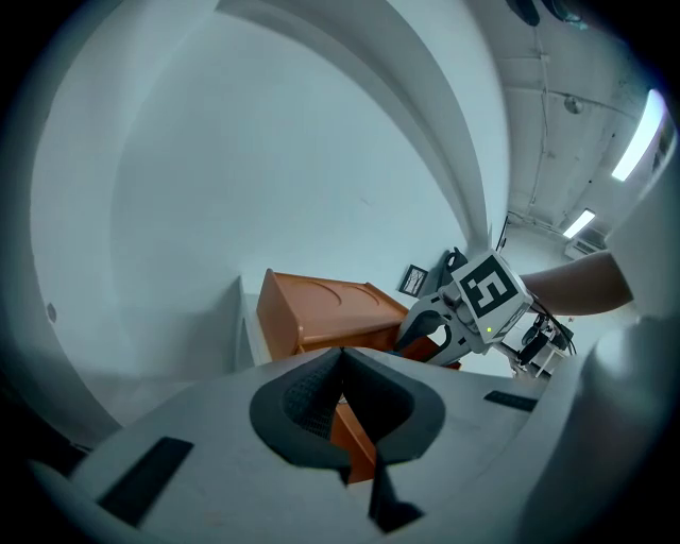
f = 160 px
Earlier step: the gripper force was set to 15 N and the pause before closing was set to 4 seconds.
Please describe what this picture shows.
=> A wide-angle gripper view shows black jaws in the foreground, with a brown piece of furniture against a pale wall and a person's arm with a second gripper behind them.
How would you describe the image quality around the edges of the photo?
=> The view is strongly curved by a wide-angle lens, and the corners fade to black.
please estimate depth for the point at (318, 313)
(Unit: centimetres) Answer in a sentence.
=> The depth of the point at (318, 313) is 20.6 cm.
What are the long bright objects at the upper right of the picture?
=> Ceiling lights
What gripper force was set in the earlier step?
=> 15 N
